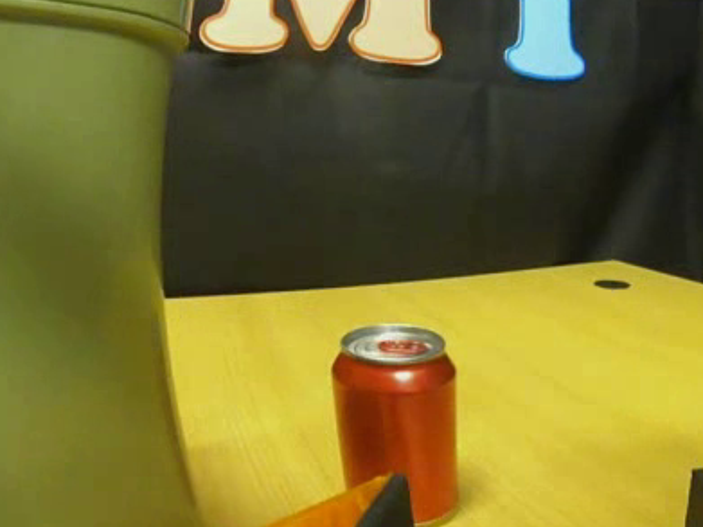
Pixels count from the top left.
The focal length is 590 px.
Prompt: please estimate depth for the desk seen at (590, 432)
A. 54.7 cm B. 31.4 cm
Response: B.

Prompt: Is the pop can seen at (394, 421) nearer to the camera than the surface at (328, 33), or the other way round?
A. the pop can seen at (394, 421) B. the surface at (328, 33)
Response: A.

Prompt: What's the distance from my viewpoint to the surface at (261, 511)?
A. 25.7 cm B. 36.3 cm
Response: A.

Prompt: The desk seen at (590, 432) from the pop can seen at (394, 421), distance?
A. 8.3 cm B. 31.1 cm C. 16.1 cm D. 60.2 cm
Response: C.

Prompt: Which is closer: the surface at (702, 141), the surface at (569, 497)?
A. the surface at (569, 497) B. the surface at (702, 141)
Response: A.

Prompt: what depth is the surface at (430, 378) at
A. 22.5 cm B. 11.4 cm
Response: A.

